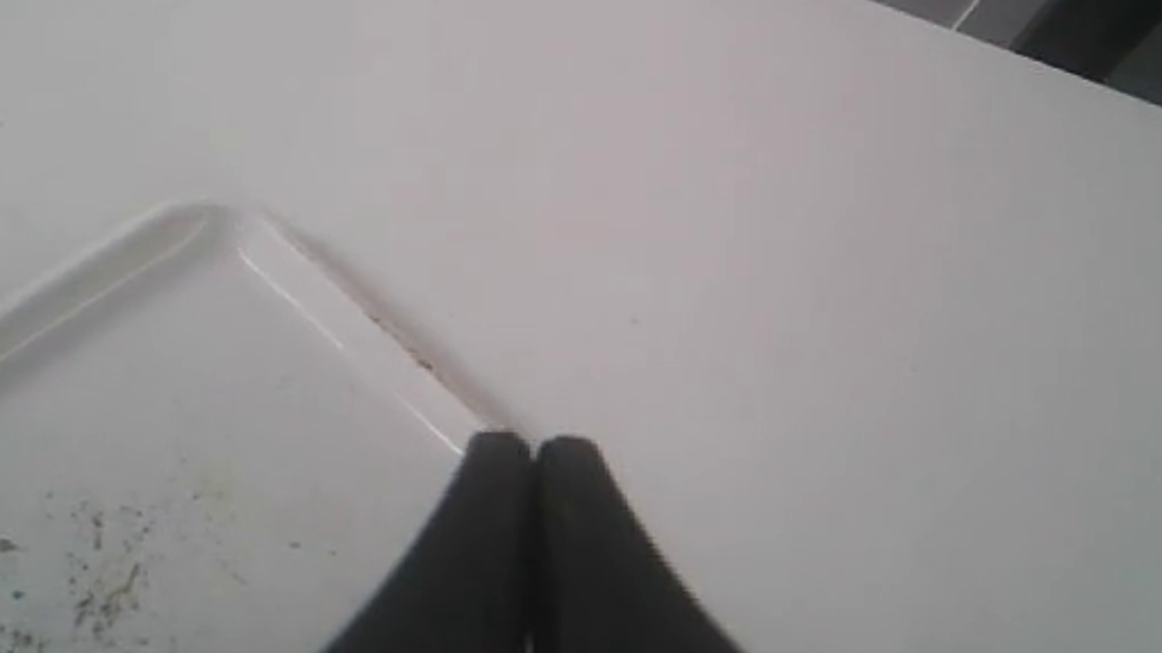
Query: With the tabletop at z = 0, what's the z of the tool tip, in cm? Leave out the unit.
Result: 24.1
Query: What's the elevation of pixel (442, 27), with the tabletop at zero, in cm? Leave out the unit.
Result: 0.0
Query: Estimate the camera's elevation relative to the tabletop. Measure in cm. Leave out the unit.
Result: 35.4
